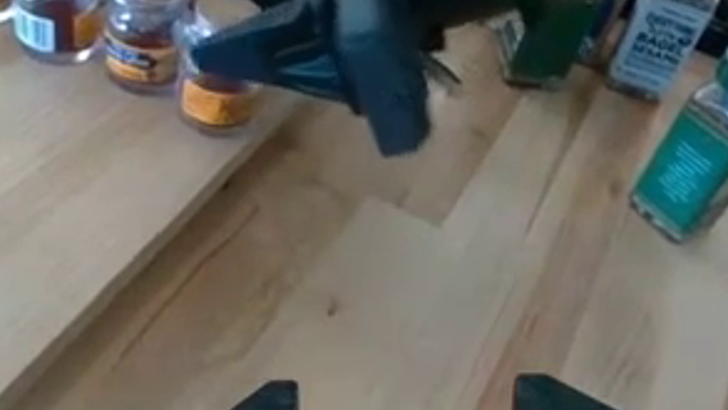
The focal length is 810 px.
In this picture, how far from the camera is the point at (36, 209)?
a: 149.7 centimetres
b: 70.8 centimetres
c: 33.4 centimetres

c

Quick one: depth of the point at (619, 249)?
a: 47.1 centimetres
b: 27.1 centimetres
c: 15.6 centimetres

a

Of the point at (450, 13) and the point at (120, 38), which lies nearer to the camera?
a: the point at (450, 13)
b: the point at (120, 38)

a

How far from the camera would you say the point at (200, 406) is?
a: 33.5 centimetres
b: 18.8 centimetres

a

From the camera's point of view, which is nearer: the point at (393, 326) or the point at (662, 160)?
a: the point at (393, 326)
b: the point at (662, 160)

a

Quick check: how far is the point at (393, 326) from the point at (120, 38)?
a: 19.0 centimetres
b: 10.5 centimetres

a

